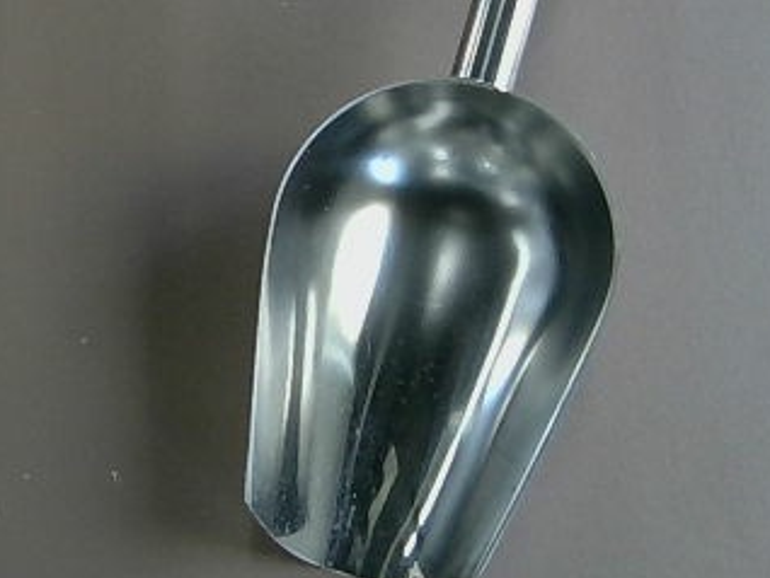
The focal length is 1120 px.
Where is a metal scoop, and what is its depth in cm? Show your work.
Location: (439, 262)
Edge pixels: (297, 153), (606, 205)
Size in the image = sqrt((606 - 297)^2 + (205 - 153)^2) = 313 px
Actual size: about 8.7 cm
Depth = focal length * actual size / size in the image = 1120 * 8.7 / 313 = 31.1 cm
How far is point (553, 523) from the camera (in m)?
0.333
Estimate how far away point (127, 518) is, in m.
0.340
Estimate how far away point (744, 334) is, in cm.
34.4
